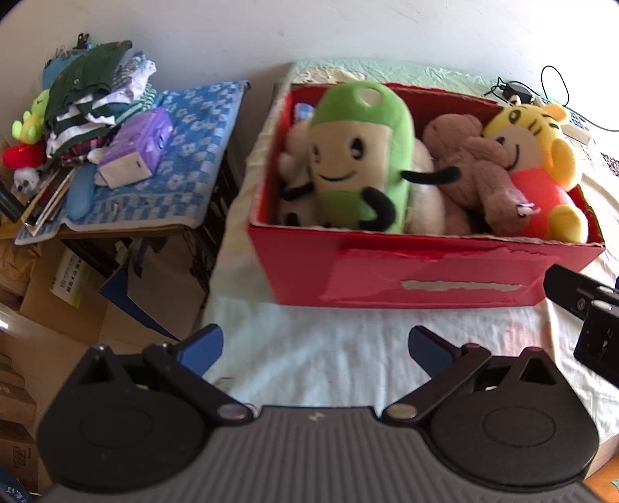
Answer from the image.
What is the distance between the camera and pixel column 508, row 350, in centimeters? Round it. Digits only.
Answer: 24
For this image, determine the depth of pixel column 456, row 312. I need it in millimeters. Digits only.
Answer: 264
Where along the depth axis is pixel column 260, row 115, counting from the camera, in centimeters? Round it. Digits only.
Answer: 72
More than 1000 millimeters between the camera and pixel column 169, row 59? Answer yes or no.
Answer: No
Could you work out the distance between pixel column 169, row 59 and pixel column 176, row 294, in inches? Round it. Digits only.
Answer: 28
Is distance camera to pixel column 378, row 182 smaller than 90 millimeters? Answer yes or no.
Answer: No
